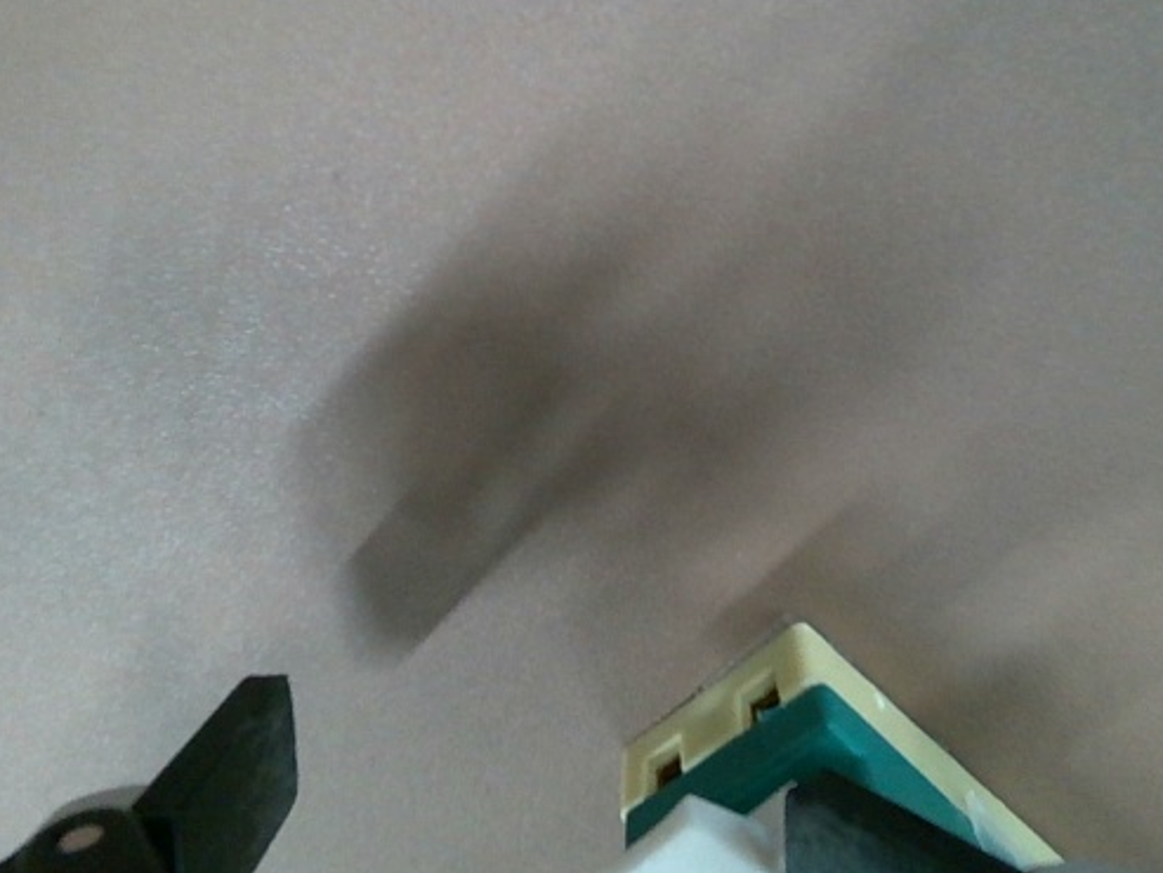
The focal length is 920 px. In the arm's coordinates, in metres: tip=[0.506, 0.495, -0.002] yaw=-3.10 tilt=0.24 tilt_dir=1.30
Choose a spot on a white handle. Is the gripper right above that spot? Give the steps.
White handle: at (692, 869)
Going straight down, the gripper lands at: (563, 687)
Error right in the picture ≈ 0.023 m
Error up in the picture ≈ -0.003 m
Picture right, in the arm's axes = (cos(yaw), sin(yaw)) = (cos(-3.10), sin(-3.10)) = (-0.999, -0.042)
Picture up, in the arm's axes = (-sin(yaw), cos(yaw)) = (0.042, -0.999)
Move = error right * picture right + error up * picture up = 0.023 * (-0.999, -0.042) + (-0.003) * (0.042, -0.999) = (-0.023, 0.002) m
Target = tip + move = (0.506, 0.495) + (-0.023, 0.002) = (0.483, 0.497) m
Distance to move = sqrt((-0.023)^2 + 0.002^2) = 0.023 m
Lined up (within 0.02 m)? 0.023 >= 0.02, so no
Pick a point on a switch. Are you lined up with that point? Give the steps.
Switch: at (807, 753)
Going straight down, the gripper lands at: (563, 687)
Error right in the picture ≈ 0.039 m
Error up in the picture ≈ 0.010 m (measured in the arm's xy plane; from this camera angle, the point appears below the landing spot)
Picture right, in the arm's axes = (cos(yaw), sin(yaw)) = (cos(-3.10), sin(-3.10)) = (-0.999, -0.042)
Picture up, in the arm's axes = (-sin(yaw), cos(yaw)) = (0.042, -0.999)
Move = error right * picture right + error up * picture up = 0.039 * (-0.999, -0.042) + 0.010 * (0.042, -0.999) = (-0.039, -0.012) m
Target = tip + move = (0.506, 0.495) + (-0.039, -0.012) = (0.467, 0.483) m
Distance to move = sqrt((-0.039)^2 + (-0.012)^2) = 0.041 m
Lined up (within 0.02 m)? 0.041 >= 0.02, so no
